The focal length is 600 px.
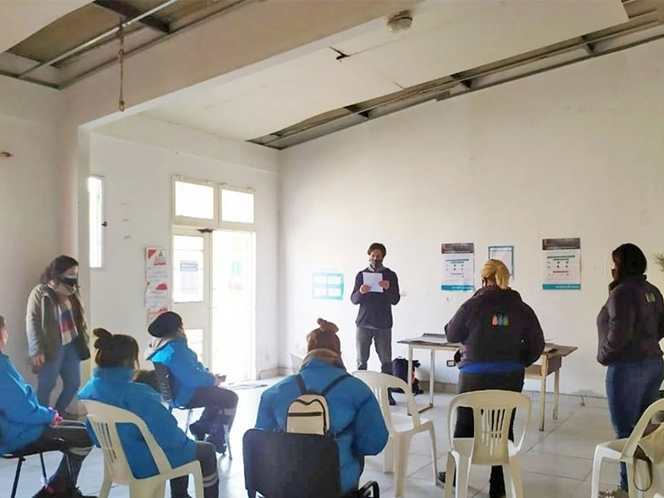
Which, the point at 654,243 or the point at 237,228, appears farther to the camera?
the point at 237,228

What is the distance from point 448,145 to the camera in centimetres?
697

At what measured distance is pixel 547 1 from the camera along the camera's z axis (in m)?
4.74

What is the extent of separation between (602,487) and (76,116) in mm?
4983

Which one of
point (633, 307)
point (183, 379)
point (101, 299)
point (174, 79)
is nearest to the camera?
point (633, 307)

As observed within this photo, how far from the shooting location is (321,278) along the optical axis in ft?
25.8

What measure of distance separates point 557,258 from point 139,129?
455 centimetres

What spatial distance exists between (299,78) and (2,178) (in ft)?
8.87

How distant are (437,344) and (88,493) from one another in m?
3.07

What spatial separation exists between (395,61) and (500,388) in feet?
11.2

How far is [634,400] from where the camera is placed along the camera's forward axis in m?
3.18

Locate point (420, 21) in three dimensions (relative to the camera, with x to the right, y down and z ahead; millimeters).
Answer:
(699, -1801, 4767)

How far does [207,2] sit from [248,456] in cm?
336

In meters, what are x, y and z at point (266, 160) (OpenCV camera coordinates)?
(-0.85, -1.16, 7.95)

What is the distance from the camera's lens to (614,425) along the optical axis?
10.7 feet

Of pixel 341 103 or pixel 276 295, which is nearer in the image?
pixel 341 103

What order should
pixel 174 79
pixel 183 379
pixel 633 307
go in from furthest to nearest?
pixel 174 79 → pixel 183 379 → pixel 633 307

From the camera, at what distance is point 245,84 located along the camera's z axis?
5730mm

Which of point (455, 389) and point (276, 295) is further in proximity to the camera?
point (276, 295)

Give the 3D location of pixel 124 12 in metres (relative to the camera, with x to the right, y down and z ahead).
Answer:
(-1.50, -1.70, 4.40)

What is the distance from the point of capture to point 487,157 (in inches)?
265

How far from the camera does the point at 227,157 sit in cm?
728

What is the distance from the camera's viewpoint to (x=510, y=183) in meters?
6.61
